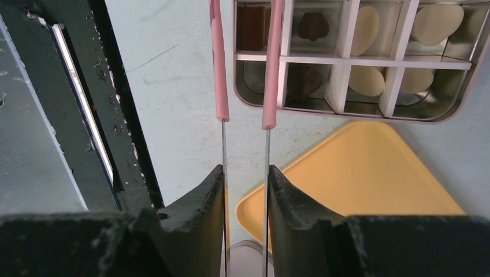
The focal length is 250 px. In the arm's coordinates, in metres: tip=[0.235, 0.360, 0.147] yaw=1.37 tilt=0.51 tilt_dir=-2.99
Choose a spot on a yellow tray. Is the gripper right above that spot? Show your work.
Yellow tray: at (361, 172)
Spot straight below the gripper: (271, 106)
Error right in the image ≈ 0.106 m
Error up in the image ≈ -0.074 m
Image right, in the arm's axes = (cos(yaw), sin(yaw)) = (cos(1.37), sin(1.37)) = (0.199, 0.980)
Image up, in the arm's axes = (-sin(yaw), cos(yaw)) = (-0.980, 0.199)
Move = error right · image right + error up · image up = 0.106 · (0.199, 0.980) + (-0.074) · (-0.980, 0.199) = (0.094, 0.089) m
Target = tip + move = (0.235, 0.360) + (0.094, 0.089) = (0.329, 0.449) m
Distance to move = √(0.094² + 0.089²) = 0.129 m
Lined up (within 0.02 m)? 0.129 ≥ 0.02, so no
